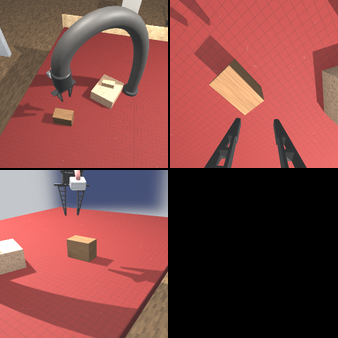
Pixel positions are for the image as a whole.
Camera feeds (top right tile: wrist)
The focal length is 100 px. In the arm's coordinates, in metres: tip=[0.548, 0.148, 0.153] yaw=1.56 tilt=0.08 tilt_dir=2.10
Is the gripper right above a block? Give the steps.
Block: pixel (238, 87)
Spot straight below the gripper: (253, 76)
Error right in the picture ≈ -0.030 m
Error up in the picture ≈ 0.000 m
Picture right, in the arm's axes = (cos(yaw), sin(yaw)) = (cos(1.56), sin(1.56)) = (0.011, 1.000)
Picture up, in the arm's axes = (-sin(yaw), cos(yaw)) = (-1.000, 0.011)
Move = error right × picture right + error up × picture up = -0.030 × (0.011, 1.000) + 0.000 × (-1.000, 0.011) = (0.000, -0.030) m
New position = tip + move = (0.548, 0.148) + (0.000, -0.030) = (0.548, 0.118) m
Distance to move = √(0.000² + (-0.030)²) = 0.030 m
Lined up (within 0.02 m)? 0.030 ≥ 0.02, so no
